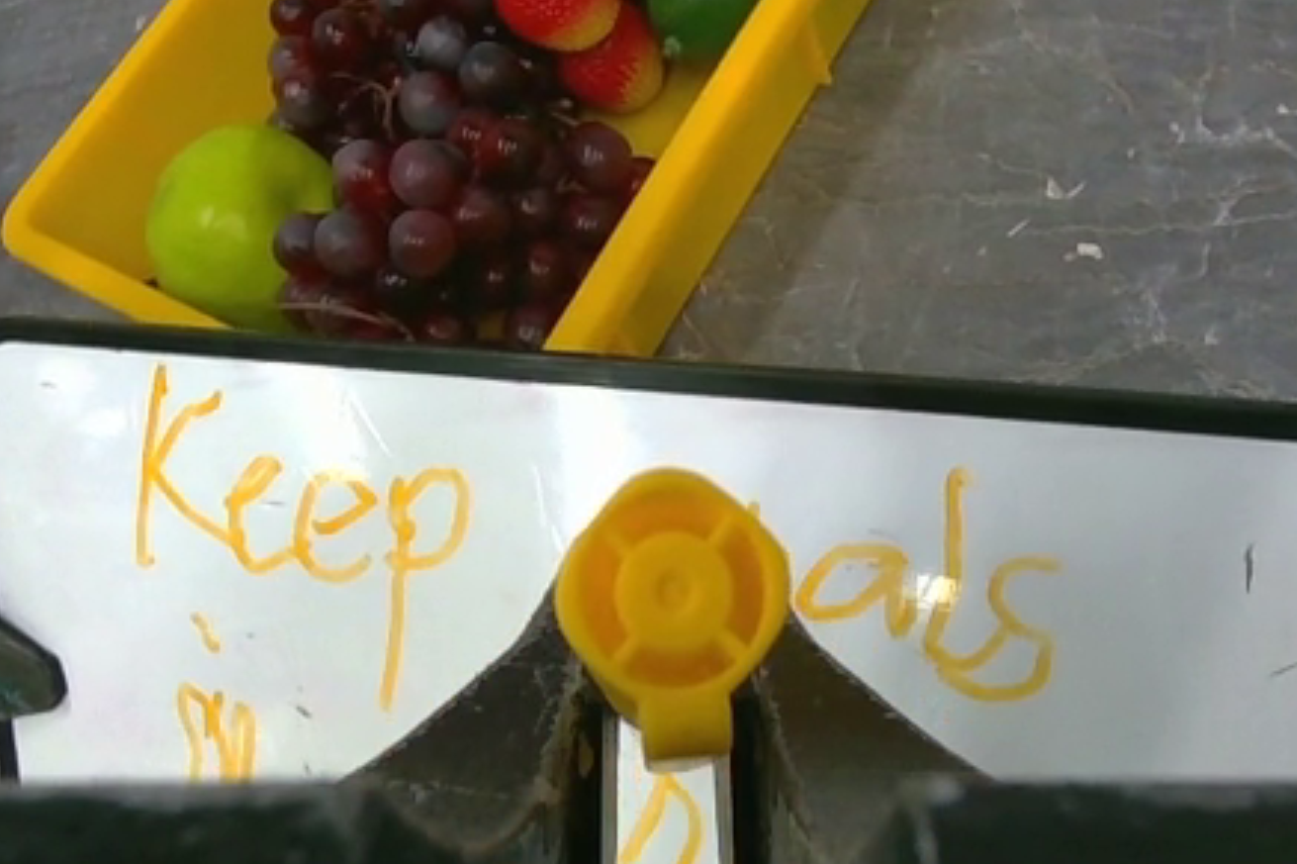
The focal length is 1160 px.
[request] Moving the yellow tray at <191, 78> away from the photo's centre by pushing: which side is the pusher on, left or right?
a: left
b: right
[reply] b
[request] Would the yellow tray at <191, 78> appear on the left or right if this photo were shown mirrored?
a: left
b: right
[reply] b
